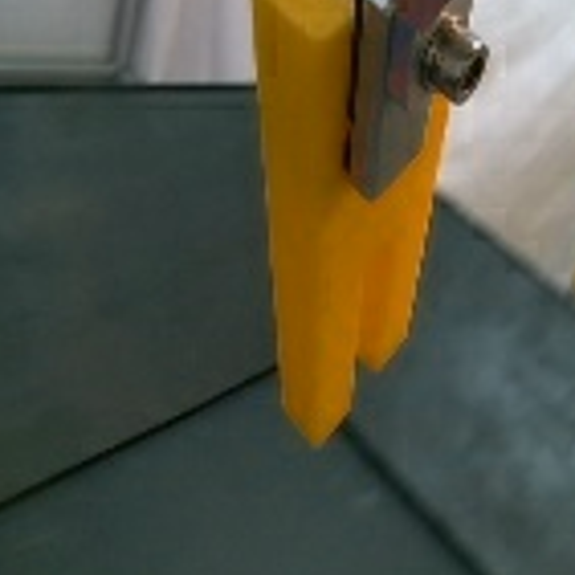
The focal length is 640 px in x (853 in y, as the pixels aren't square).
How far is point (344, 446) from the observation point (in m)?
0.594

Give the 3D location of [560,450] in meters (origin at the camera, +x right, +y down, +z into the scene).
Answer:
(0.236, 0.105, 0.551)

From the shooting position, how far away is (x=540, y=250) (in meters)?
0.683

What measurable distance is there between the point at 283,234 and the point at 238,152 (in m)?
0.452

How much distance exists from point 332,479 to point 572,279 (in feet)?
1.010

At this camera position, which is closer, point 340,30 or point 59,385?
point 340,30

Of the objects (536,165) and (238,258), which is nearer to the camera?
(238,258)

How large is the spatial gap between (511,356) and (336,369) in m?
0.424

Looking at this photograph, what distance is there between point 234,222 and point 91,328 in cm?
16.6

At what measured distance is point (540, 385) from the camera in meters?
0.572

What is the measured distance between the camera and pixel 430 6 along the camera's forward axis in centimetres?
11.1

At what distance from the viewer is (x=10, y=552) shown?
41.1 cm

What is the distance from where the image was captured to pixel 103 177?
50.0 cm

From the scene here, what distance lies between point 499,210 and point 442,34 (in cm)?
62.4

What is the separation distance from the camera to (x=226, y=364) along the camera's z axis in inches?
22.70

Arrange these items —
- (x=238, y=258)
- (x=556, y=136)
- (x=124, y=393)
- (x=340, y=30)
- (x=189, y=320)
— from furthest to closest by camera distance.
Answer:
1. (x=556, y=136)
2. (x=238, y=258)
3. (x=189, y=320)
4. (x=124, y=393)
5. (x=340, y=30)

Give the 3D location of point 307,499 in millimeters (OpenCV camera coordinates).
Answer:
(17, 131, 534)

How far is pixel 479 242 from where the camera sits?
63.2 centimetres

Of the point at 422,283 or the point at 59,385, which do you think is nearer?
the point at 59,385

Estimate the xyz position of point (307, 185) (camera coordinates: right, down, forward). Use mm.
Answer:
(5, -18, 146)

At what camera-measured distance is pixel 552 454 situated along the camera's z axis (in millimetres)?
551

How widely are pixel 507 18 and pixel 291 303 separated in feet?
1.980

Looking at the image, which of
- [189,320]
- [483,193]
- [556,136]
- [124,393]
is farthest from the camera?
[483,193]
